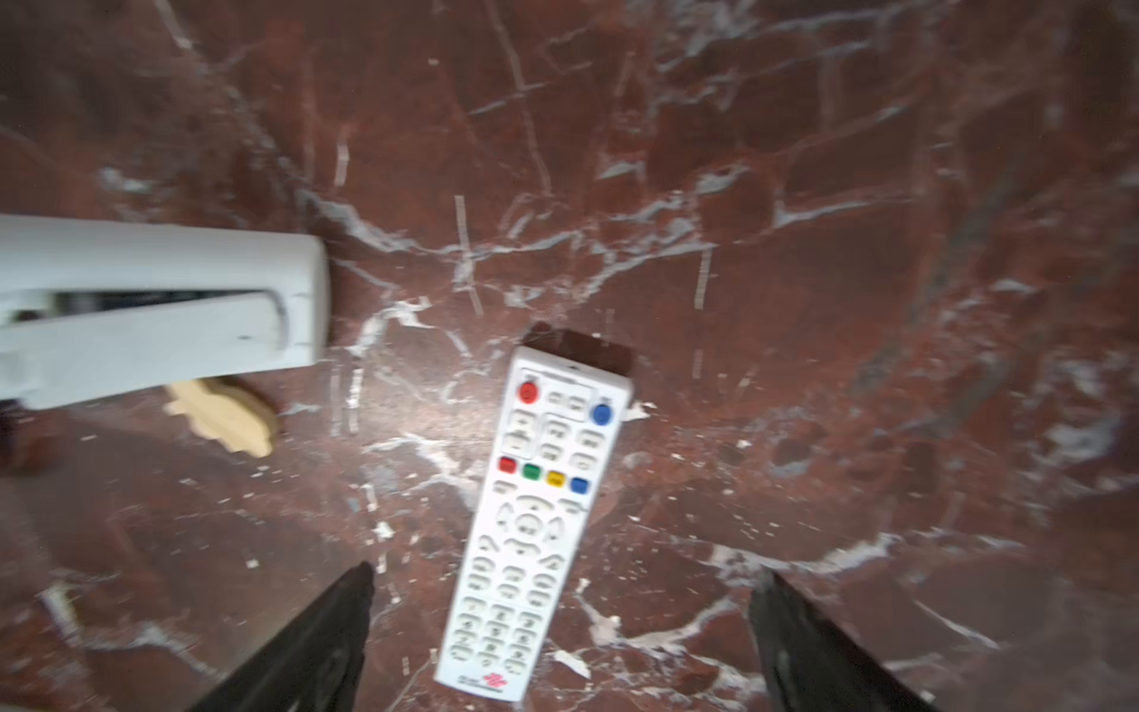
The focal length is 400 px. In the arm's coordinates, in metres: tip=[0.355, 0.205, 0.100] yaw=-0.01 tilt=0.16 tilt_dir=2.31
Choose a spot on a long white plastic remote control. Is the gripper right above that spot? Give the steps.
Long white plastic remote control: at (563, 401)
Where the gripper would land: (570, 427)
Gap right in the picture ≈ -0.003 m
Gap up in the picture ≈ 0.010 m
Picture right, in the arm's axes = (cos(yaw), sin(yaw)) = (cos(-0.01), sin(-0.01)) = (1.000, -0.010)
Picture up, in the arm's axes = (-sin(yaw), cos(yaw)) = (0.010, 1.000)
Move = gap right * picture right + gap up * picture up = -0.003 * (1.000, -0.010) + 0.010 * (0.010, 1.000) = (-0.003, 0.010) m
New position = tip + move = (0.355, 0.205) + (-0.003, 0.010) = (0.352, 0.215) m
Length of the move = sqrt((-0.003)^2 + 0.010^2) = 0.010 m
Lined up (within 0.02 m)? 0.010 < 0.02, so yes
